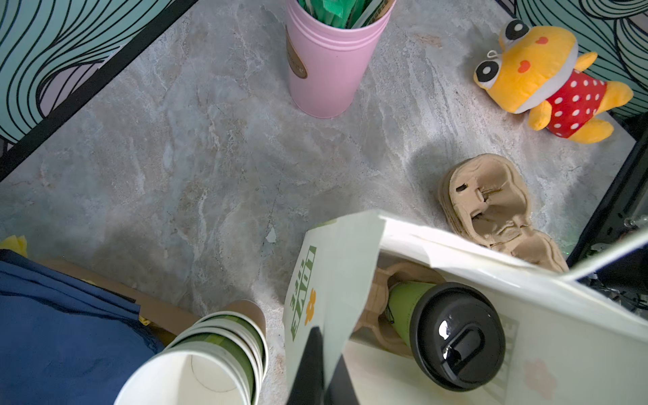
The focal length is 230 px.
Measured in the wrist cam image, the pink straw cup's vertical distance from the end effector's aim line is 11.5 cm up.
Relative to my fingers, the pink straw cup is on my right.
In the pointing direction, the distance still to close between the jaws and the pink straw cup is 20.4 cm.
